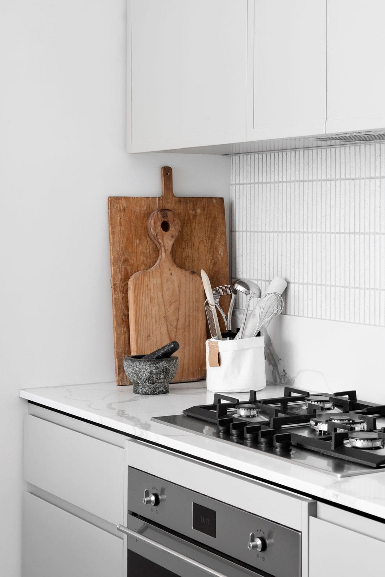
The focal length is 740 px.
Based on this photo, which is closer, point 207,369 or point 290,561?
point 290,561

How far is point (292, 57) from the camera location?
171 centimetres

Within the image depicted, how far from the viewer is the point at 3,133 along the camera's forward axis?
2.12 m

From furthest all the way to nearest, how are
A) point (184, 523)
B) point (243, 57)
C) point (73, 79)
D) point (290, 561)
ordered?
point (73, 79) → point (243, 57) → point (184, 523) → point (290, 561)

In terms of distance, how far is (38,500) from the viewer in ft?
7.02

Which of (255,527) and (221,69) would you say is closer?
(255,527)

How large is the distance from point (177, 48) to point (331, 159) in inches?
21.2

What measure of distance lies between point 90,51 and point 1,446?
121 cm

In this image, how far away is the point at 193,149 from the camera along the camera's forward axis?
215cm

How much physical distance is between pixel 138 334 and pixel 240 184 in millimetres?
615

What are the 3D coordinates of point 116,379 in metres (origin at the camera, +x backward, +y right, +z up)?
(-2.26, -0.23, -0.28)

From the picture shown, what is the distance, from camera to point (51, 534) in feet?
6.86

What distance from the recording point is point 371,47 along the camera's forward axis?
1.52 metres

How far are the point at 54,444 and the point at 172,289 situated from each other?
60cm

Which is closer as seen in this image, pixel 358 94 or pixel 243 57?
pixel 358 94

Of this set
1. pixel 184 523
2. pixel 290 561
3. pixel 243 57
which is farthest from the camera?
pixel 243 57

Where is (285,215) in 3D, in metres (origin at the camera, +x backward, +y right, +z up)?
(-2.25, 0.28, 0.22)

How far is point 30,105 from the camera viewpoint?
7.09 ft

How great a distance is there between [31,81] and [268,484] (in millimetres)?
1383

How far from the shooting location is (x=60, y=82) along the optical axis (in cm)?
221

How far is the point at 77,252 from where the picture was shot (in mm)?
2258

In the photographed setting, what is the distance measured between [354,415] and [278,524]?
38cm

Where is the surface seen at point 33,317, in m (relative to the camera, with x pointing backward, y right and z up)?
(-2.19, -0.47, -0.09)
